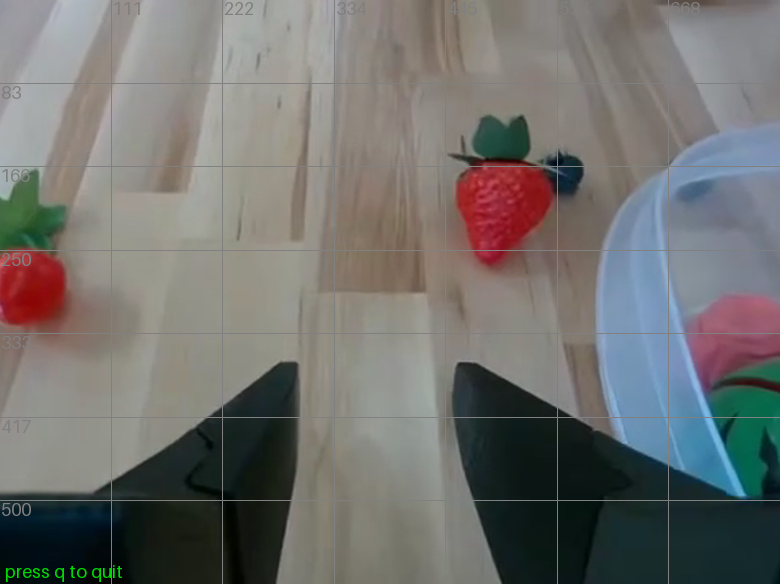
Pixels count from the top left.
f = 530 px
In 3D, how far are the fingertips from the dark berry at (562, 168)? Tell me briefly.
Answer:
Approximately 13.4 cm.
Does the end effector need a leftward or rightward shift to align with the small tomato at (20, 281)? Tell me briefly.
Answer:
Left!
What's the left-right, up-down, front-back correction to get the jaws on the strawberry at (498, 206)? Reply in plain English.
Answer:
Should be 4.2 cm to the right, 2.4 cm up and 7.8 cm forward.
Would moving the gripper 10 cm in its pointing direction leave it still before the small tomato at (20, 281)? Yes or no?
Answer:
no
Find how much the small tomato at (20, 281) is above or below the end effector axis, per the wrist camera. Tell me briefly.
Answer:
Roughly 0.4 cm up.
